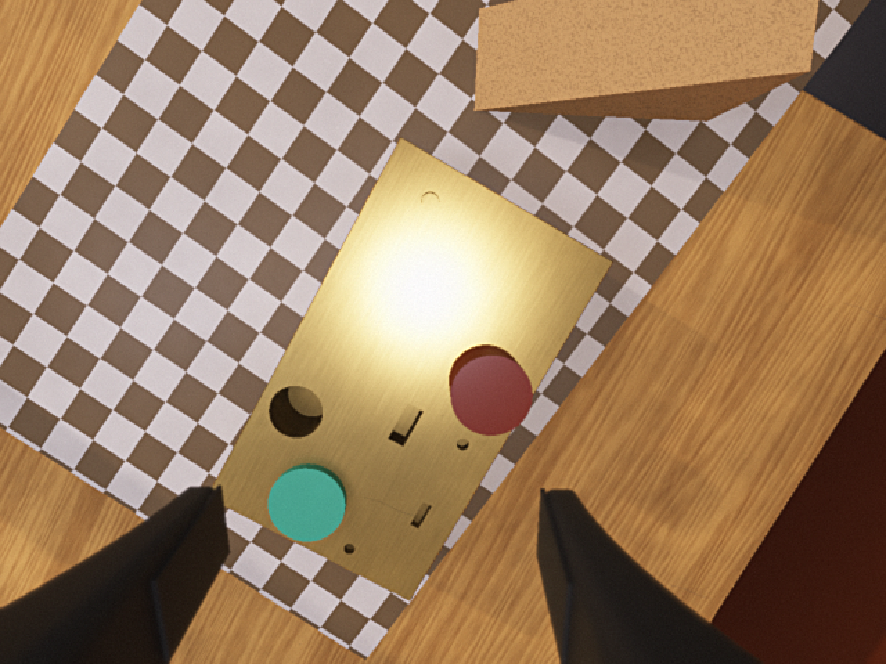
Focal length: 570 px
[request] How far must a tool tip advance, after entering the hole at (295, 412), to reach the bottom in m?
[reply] roughly 0.039 m
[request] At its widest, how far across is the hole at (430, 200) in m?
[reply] roughly 0.009 m
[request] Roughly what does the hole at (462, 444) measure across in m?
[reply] roughly 0.006 m
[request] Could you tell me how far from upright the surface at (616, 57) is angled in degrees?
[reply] roughly 56 degrees
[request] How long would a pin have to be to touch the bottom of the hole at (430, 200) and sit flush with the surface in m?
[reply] roughly 0.006 m
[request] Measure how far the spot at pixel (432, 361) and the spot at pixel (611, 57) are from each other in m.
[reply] roughly 0.173 m
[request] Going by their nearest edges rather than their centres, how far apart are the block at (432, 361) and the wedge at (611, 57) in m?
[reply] roughly 0.041 m
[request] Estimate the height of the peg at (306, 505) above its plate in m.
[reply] roughly 0.007 m
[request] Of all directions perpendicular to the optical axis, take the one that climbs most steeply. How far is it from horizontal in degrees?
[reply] roughly 8 degrees
